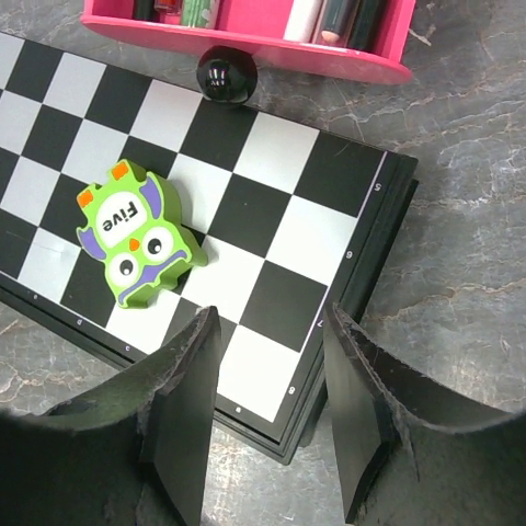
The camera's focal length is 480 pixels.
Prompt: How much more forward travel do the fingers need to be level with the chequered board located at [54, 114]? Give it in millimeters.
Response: 175 mm

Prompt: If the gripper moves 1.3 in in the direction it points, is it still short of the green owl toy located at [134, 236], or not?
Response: yep

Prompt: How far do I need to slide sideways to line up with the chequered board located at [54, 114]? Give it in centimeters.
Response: left by 13.6 cm

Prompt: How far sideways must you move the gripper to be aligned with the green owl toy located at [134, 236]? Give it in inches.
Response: left by 2.8 in

